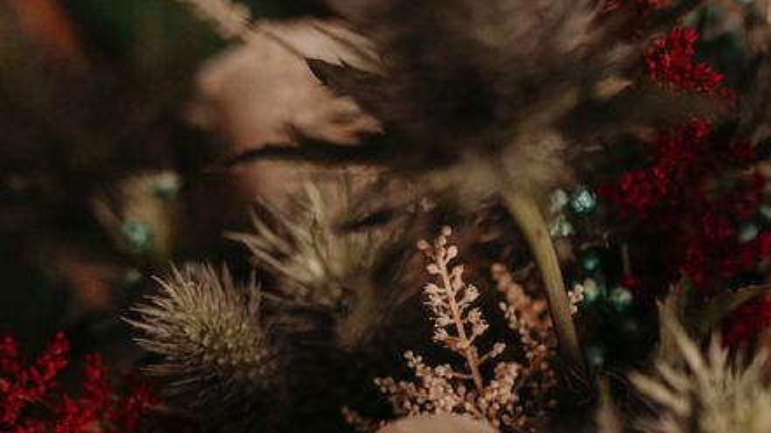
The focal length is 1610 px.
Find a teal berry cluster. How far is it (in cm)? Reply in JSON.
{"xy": [593, 276], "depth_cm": 26.1}
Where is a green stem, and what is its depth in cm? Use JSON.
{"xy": [548, 276], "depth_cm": 23.1}
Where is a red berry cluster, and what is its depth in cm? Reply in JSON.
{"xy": [693, 194], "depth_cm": 25.6}
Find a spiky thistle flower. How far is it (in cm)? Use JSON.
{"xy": [462, 28], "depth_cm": 20.4}
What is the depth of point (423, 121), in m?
0.211
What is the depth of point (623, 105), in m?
0.217
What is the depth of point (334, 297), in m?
0.254
